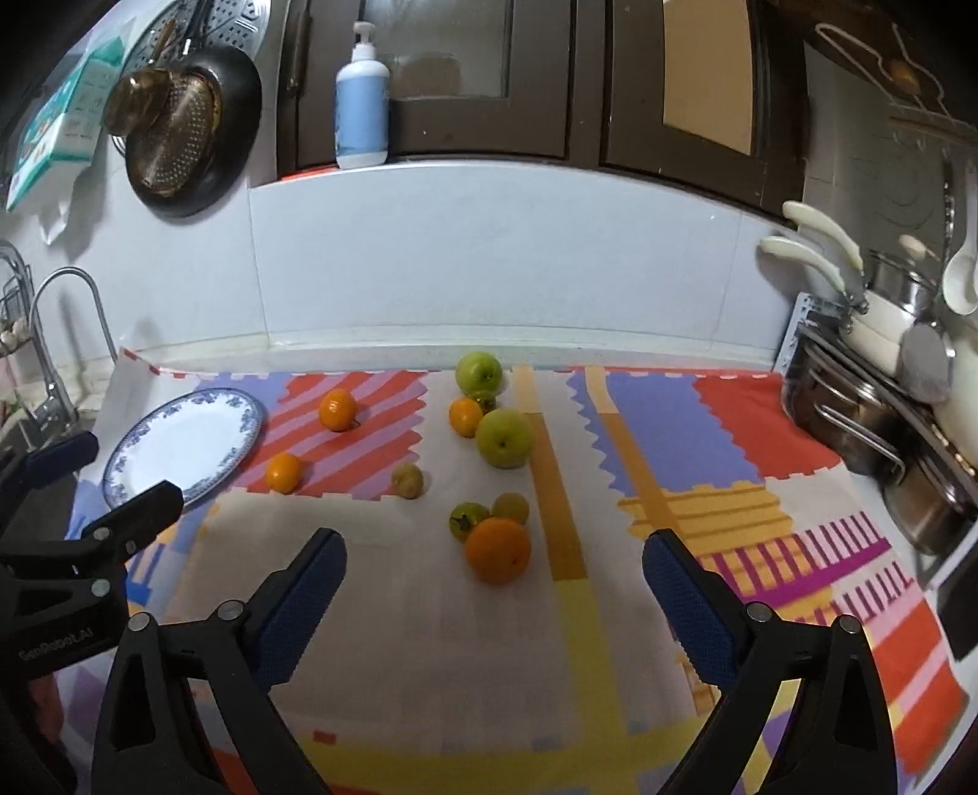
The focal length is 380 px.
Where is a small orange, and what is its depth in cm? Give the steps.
Position in the image: (497, 548)
Edges: (469, 564), (527, 535)
Span in pixels = √((527 − 469)² + (564 − 535)²) = 65 px
Actual span ≈ 4.0 cm
Depth = focal length × actual span / span in pixels = 380 × 4.0 / 65 = 23.4 cm
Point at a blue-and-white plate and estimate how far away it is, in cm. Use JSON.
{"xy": [191, 443], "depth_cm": 31.4}
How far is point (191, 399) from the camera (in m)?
0.368
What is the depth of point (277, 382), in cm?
41.0
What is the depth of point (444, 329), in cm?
42.6
